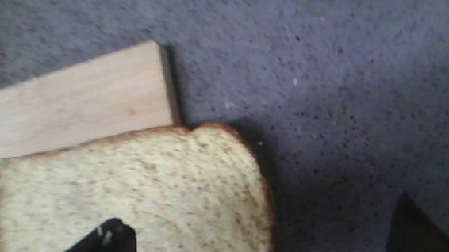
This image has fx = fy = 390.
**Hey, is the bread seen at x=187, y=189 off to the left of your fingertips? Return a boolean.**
True

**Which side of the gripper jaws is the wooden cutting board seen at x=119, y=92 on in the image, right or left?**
Left

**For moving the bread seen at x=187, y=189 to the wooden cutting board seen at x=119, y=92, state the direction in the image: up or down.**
Up

